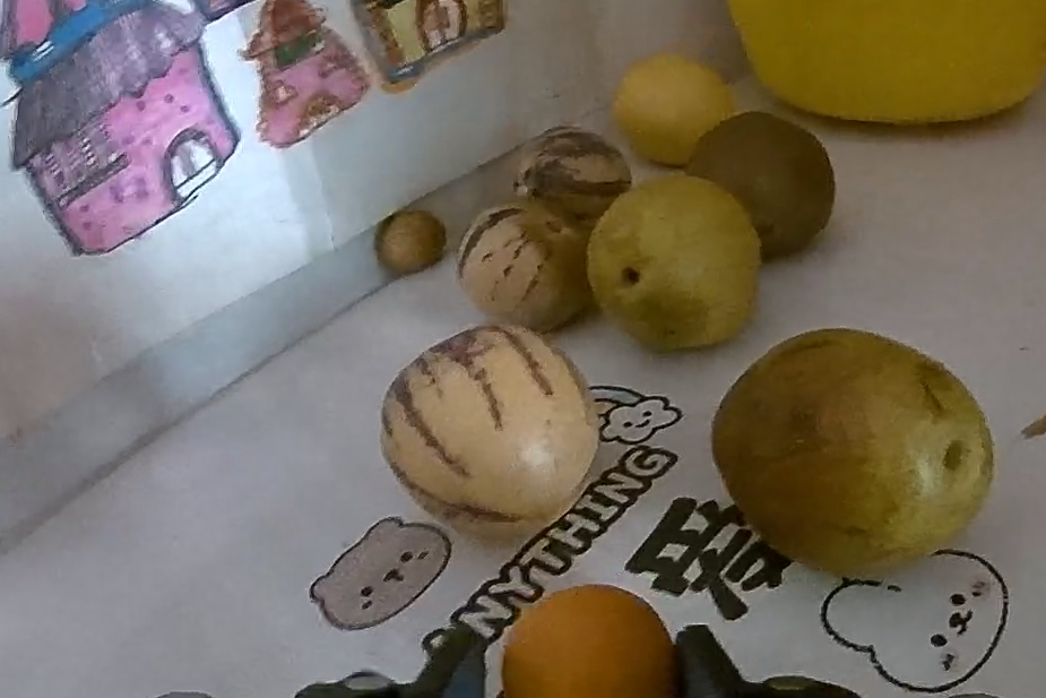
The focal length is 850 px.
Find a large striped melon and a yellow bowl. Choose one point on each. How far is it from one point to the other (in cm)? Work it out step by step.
Large striped melon: pixel (490, 425), depth ≈ 19.5 cm
Yellow bowl: pixel (942, 27), depth ≈ 32.9 cm
Offset in the image plane ≈ 26.5 cm
Depth offset = 32.9 - 19.5 = 13.4 cm
Total distance = sqrt(offset in the image plane^2 + depth offset^2) = sqrt(26.5^2 + 13.4^2) = 29.7 cm
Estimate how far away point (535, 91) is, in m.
0.383
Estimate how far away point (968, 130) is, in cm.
38.3
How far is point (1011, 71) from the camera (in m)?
0.354
